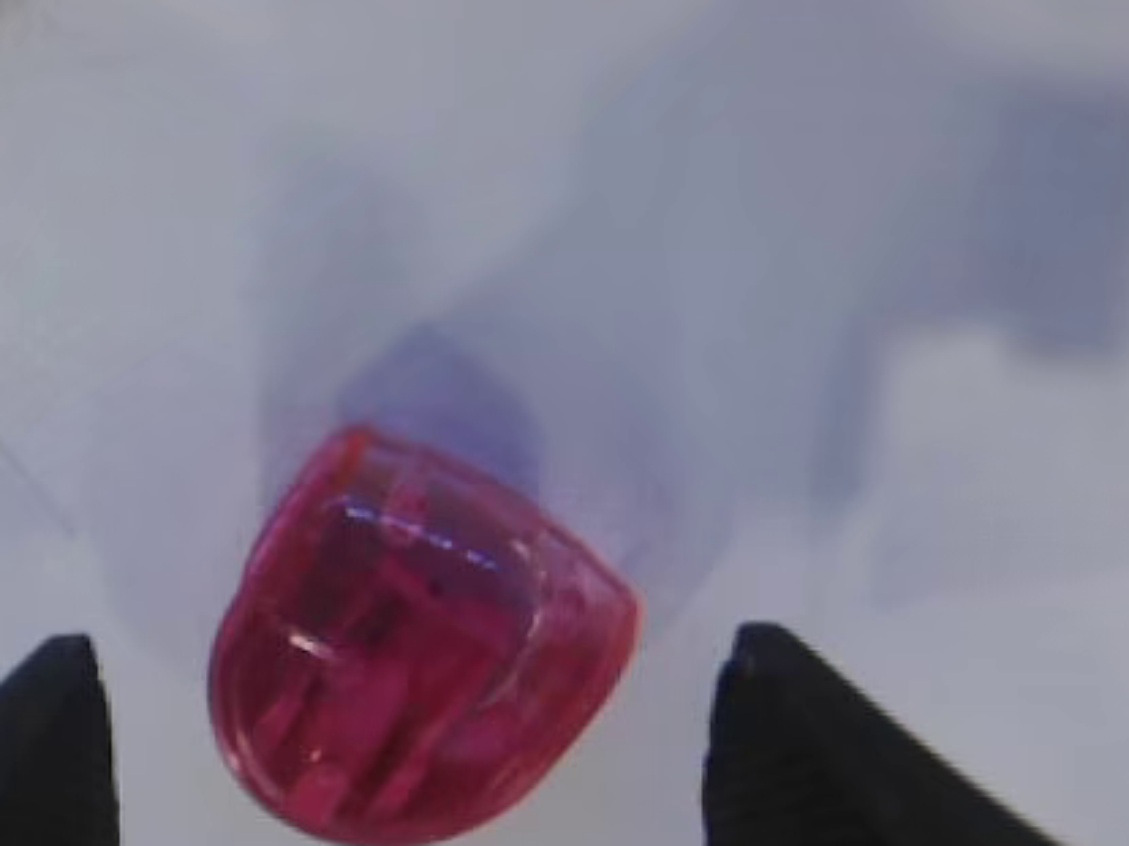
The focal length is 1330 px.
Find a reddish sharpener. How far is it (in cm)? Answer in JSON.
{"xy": [423, 637], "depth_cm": 13.2}
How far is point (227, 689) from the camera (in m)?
0.13
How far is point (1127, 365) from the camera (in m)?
0.13
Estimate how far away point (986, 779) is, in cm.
14.8
